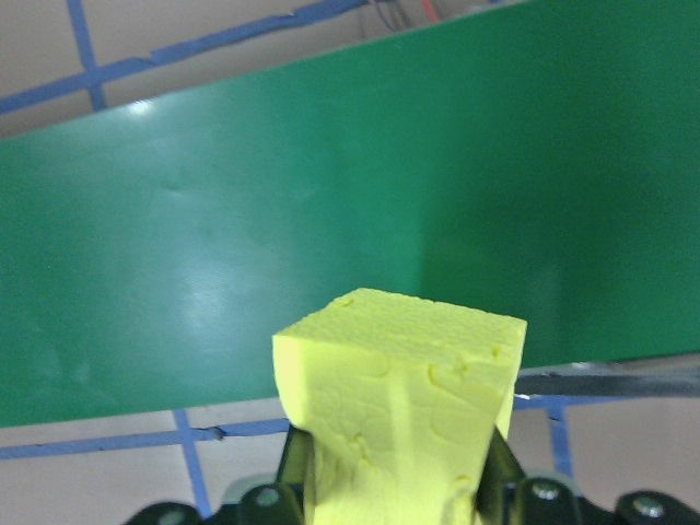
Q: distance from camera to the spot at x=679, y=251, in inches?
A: 8 inches
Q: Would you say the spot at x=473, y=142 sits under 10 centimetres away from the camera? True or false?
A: false
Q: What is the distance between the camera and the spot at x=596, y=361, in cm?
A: 21 centimetres
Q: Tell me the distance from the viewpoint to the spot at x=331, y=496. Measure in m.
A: 0.14 metres
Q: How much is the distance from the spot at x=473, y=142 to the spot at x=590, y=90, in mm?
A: 46 millimetres
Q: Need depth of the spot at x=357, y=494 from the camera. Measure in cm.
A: 14 centimetres
